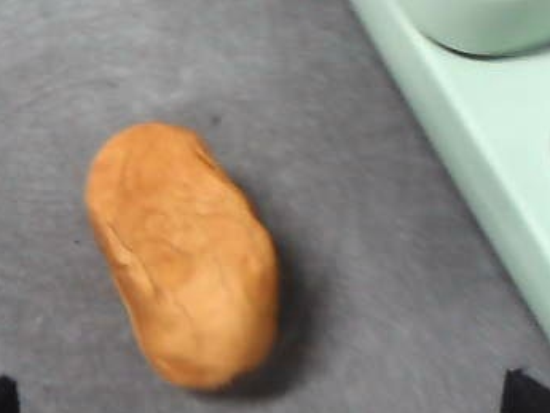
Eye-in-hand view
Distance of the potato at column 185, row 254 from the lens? about 216 millimetres
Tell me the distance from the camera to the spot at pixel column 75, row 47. about 305 millimetres
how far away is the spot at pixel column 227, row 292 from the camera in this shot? about 211 millimetres
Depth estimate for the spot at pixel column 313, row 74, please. about 303 millimetres
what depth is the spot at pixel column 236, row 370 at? about 216 millimetres
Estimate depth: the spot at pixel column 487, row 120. about 228 millimetres
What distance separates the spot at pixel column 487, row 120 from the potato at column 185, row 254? about 103 millimetres
